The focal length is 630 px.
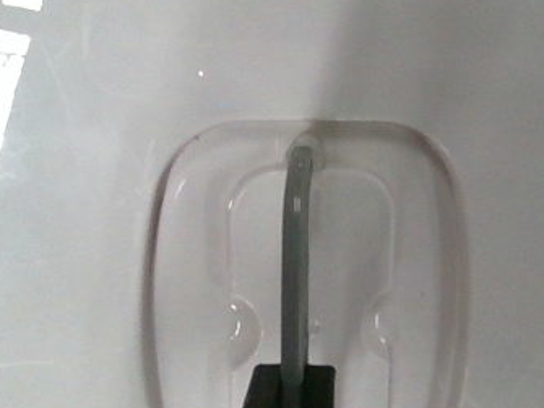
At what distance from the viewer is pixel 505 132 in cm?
19.5

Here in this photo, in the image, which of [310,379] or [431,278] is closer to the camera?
[310,379]

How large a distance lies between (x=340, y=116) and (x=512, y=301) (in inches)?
3.37

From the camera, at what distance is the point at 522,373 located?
0.21 m

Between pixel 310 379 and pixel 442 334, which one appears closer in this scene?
pixel 310 379

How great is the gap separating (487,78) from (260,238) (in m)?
0.09

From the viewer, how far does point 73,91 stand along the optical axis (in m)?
0.20

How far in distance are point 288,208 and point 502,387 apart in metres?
0.10

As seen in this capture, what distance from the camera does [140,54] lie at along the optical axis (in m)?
0.19

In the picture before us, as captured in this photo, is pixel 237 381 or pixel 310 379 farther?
pixel 237 381

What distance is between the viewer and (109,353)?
0.21m

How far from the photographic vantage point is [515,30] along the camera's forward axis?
0.614 feet

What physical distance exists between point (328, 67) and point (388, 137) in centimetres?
2.9

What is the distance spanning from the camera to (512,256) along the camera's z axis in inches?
8.03

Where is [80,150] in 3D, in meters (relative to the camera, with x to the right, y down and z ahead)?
(-0.059, -0.017, 0.202)

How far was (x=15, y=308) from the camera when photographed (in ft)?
0.69

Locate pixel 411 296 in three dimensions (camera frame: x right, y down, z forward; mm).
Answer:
(46, 31, 207)

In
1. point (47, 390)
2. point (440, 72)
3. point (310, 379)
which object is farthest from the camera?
point (47, 390)

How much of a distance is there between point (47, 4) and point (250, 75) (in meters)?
0.06

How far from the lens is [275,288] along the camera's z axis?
0.21 m

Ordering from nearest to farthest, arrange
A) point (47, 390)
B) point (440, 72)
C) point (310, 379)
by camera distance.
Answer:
point (310, 379)
point (440, 72)
point (47, 390)

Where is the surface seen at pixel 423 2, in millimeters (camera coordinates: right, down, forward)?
(46, -62, 186)

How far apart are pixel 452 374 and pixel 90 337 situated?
12.0 cm
